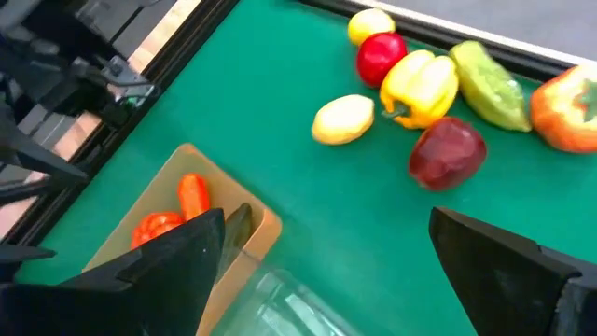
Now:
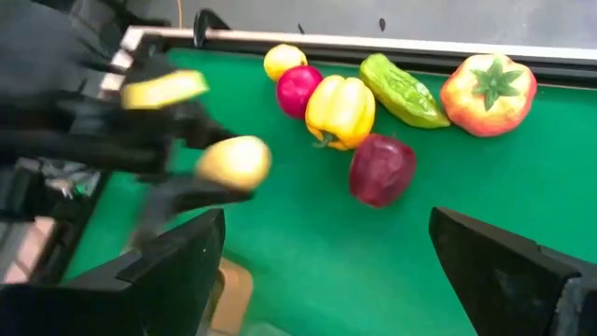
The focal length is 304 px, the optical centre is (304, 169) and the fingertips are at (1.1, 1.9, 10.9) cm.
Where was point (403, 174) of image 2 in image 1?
[470, 164]
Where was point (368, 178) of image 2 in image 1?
[436, 157]
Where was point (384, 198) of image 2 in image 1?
[444, 182]
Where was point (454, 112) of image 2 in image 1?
[543, 117]
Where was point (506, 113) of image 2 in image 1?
out of view
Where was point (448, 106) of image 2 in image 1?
[537, 110]
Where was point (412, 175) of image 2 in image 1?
[478, 168]
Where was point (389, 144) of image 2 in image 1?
[465, 130]
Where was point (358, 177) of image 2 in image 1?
[423, 155]
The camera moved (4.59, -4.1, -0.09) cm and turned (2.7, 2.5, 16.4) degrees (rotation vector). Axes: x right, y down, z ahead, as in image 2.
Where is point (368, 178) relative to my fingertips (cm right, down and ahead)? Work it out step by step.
In image 1: (436, 157)
Lens distortion: small
Corrected for the turn = (436, 157) rotated by (-2.7, -2.5, -16.4) degrees = (414, 137)
Parallax in x = 414 − 368 = 46 px
Pixels from centre = 414 − 304 = 110 px
Depth = (focal length × move right − pixels from centre × move ahead) / parallax = (304 × 4.59 − 110 × (-0.09)) / 46 = (1395.36 − (-9.9)) / 46 = 1405.26 / 46 = 30.5 cm
Right of the camera = (x − centre x) × depth / focal length = (368 − 304) × 30.5 / 304 = 6.4 cm
Down from the camera = (y − centre y) × depth / focal length = (178 − 169) × 30.5 / 304 = 0.9 cm
From the fingertips = (right, down, depth) − fingertips = (6.4, 0.9, 30.5) − (1.1, 1.9, 10.9) = (5.3, -1.0, 19.6) cm
Would closing now pinch that exact spot? no
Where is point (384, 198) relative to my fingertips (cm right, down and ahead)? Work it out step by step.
In image 1: (444, 182)
Lens distortion: small
Corrected for the turn = (444, 182) rotated by (-2.7, -2.5, -16.4) degrees = (428, 158)
Parallax in x = 428 − 384 = 44 px
Pixels from centre = 428 − 304 = 124 px
Depth = (focal length × move right − pixels from centre × move ahead) / parallax = (304 × 4.59 − 124 × (-0.09)) / 44 = (1395.36 − (-11.16)) / 44 = 1406.52 / 44 = 32.0 cm
Right of the camera = (x − centre x) × depth / focal length = (384 − 304) × 32.0 / 304 = 8.4 cm
Down from the camera = (y − centre y) × depth / focal length = (198 − 169) × 32.0 / 304 = 3.1 cm
From the fingertips = (right, down, depth) − fingertips = (8.4, 3.1, 32.0) − (1.1, 1.9, 10.9) = (7.3, 1.2, 21.1) cm
Would closing now pinch that exact spot? no
